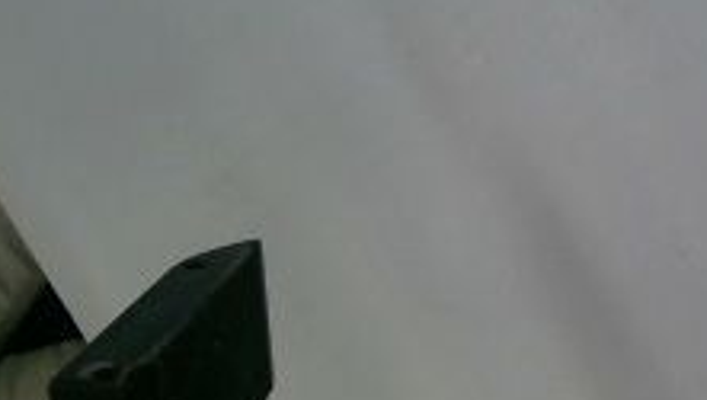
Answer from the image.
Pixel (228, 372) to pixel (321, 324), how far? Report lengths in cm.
13.0 centimeters.

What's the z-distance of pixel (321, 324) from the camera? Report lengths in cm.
21.8 centimeters.

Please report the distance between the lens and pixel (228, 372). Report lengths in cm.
8.9 centimeters.

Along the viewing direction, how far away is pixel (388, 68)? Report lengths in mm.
213 millimeters.

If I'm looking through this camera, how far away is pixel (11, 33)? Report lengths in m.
0.247 meters.

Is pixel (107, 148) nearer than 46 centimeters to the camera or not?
Yes.

